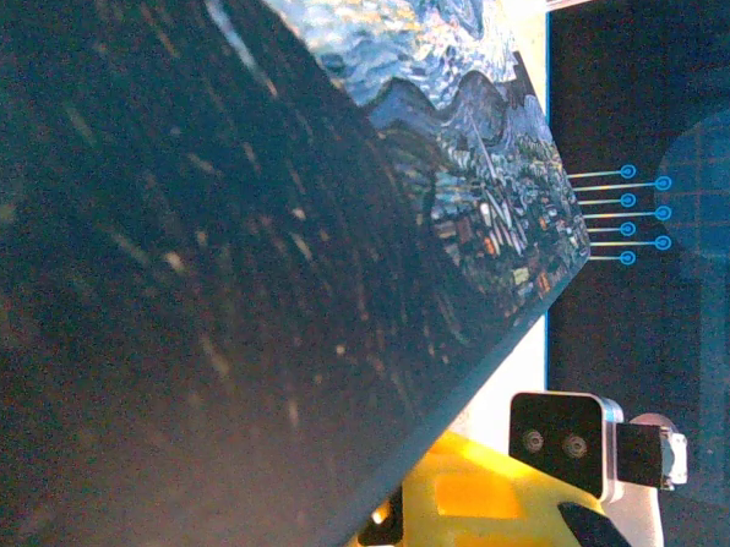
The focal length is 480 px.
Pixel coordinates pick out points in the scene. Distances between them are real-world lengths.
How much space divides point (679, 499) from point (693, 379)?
5.80 inches

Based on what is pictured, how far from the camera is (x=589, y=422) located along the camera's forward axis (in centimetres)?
18.6

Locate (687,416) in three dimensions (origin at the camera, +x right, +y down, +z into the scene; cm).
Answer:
(38.9, 17.3, 56.0)

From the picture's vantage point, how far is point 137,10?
1.80 inches

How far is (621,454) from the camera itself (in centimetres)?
18.2

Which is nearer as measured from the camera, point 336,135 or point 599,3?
point 336,135

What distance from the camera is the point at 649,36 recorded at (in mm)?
590

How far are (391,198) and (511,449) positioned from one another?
0.563 feet

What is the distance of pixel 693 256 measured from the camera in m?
0.56

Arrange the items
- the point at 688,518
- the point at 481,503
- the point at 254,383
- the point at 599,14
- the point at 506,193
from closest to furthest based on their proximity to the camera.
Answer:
1. the point at 254,383
2. the point at 481,503
3. the point at 506,193
4. the point at 688,518
5. the point at 599,14

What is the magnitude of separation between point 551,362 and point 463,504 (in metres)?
0.63

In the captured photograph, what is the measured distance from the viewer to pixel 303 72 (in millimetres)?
60

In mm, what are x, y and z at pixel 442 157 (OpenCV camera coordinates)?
(13, -20, 82)

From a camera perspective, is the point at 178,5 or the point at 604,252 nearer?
the point at 178,5

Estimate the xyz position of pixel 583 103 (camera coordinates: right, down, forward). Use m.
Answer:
(0.296, -0.230, 0.633)

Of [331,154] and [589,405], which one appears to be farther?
[589,405]

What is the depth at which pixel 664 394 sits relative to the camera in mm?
574

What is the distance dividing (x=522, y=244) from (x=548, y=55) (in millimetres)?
616

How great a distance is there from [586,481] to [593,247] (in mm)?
505

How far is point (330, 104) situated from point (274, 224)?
0.02 meters

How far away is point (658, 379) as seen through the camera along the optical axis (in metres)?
0.58

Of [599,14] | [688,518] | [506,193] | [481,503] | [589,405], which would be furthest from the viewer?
[599,14]

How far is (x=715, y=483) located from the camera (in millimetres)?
543
